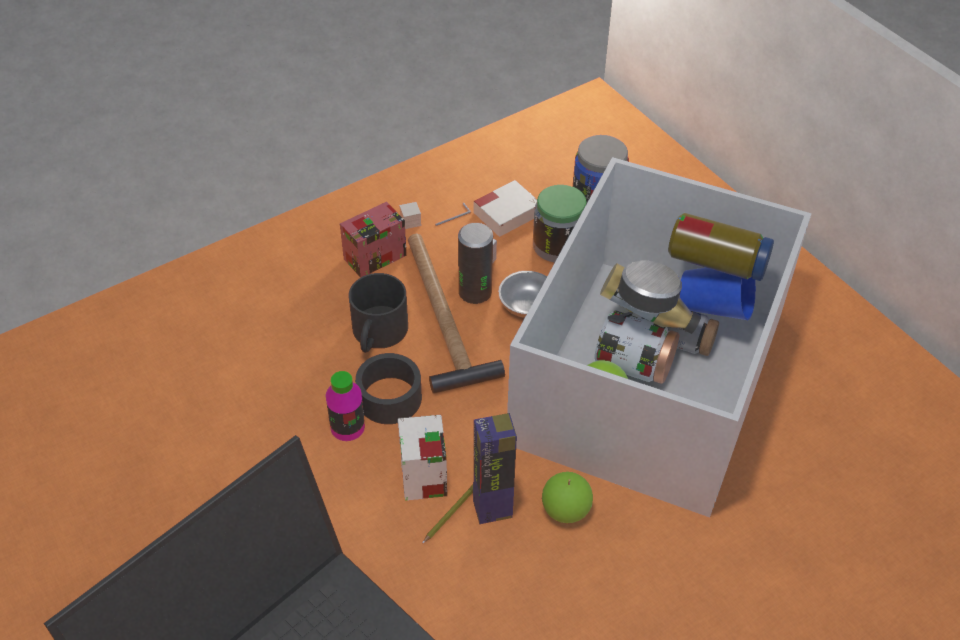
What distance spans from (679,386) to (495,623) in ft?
1.54

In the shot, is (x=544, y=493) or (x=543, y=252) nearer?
(x=544, y=493)

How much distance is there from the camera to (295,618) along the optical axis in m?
1.47

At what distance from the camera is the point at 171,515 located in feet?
5.20

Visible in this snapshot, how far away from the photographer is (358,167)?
10.805ft

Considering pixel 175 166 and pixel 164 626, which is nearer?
pixel 164 626

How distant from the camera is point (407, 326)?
179.7cm

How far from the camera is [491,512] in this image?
61.49 inches

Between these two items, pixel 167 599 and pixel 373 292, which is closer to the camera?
pixel 167 599

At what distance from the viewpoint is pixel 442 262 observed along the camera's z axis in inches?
74.90

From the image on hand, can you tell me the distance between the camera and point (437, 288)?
6.004 feet

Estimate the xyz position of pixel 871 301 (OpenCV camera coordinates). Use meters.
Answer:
(0.630, -0.030, 1.881)

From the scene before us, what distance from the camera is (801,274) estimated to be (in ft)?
6.20

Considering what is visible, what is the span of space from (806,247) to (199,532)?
112.7 cm

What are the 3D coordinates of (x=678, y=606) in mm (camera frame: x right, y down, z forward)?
(255, 368, 1501)

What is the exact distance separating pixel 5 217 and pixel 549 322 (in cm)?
205.8

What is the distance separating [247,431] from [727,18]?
1.00m
